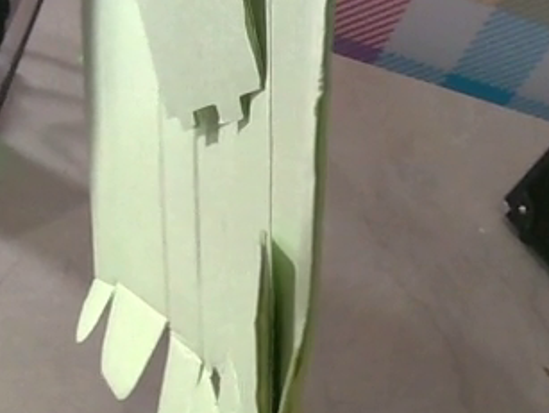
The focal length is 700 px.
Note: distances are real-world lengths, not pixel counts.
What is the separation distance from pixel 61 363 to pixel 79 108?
8.66 inches

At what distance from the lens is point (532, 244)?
2.003ft

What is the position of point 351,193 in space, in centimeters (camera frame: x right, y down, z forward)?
(6.4, -1.0, 58.7)

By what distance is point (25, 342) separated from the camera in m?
0.398

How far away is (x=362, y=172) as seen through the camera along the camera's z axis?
61.1cm

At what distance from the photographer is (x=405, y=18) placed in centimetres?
76.1

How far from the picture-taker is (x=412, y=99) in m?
0.718

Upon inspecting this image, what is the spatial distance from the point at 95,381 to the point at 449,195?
368 mm

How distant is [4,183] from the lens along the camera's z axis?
0.467m

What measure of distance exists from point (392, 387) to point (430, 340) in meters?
0.058

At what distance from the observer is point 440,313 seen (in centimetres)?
53.2

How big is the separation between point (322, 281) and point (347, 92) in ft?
0.798

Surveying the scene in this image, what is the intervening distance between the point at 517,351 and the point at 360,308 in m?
0.132

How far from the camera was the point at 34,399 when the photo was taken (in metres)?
0.377

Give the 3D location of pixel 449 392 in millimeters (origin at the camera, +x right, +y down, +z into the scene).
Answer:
(122, 129, 484)

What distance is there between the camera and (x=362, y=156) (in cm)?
62.7

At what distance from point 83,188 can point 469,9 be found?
1.553 feet

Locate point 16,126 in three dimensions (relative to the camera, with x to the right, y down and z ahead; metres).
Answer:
(-0.185, -0.058, 0.504)
